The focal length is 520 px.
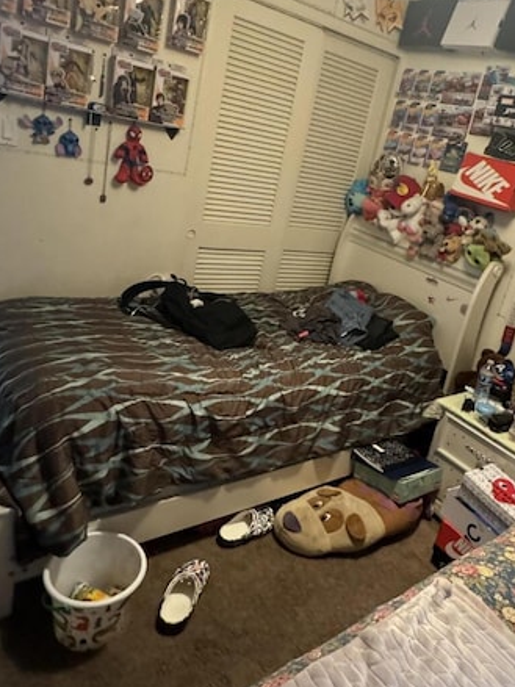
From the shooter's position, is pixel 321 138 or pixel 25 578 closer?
pixel 25 578

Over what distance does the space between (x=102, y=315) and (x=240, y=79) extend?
1.35 meters

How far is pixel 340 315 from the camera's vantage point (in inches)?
107

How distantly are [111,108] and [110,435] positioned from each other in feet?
4.73

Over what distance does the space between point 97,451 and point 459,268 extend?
6.44 feet

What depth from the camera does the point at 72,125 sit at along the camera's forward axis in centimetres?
231

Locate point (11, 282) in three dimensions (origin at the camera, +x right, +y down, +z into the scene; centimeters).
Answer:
(-108, -29, 248)

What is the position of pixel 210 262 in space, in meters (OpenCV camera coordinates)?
(-0.24, -0.47, 2.96)

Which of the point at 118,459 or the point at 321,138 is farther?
the point at 321,138

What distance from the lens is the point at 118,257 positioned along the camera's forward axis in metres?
2.68

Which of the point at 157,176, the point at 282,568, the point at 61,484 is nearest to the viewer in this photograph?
the point at 61,484

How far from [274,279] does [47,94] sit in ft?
5.05

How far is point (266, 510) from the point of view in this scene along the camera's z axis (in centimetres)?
232

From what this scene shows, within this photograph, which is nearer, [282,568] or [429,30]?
[282,568]

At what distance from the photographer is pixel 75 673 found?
168cm

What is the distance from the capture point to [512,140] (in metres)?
2.41

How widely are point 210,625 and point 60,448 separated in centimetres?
79

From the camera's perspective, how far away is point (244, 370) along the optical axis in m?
2.16

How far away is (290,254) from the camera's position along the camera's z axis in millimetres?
3218

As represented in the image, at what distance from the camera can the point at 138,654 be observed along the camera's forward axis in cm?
175

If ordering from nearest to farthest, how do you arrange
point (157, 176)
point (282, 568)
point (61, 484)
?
point (61, 484)
point (282, 568)
point (157, 176)

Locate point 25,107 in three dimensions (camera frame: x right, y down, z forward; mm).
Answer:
(-921, -972, 2197)

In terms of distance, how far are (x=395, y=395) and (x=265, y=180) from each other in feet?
4.54
